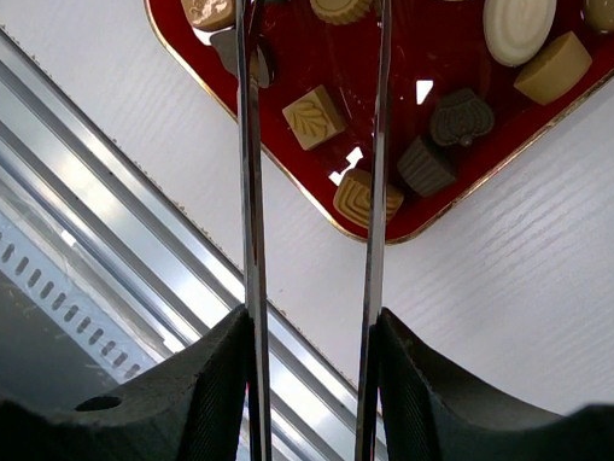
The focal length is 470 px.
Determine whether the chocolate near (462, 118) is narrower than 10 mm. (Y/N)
N
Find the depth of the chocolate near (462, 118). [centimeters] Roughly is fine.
around 19 cm
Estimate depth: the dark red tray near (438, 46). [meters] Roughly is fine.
around 0.20 m
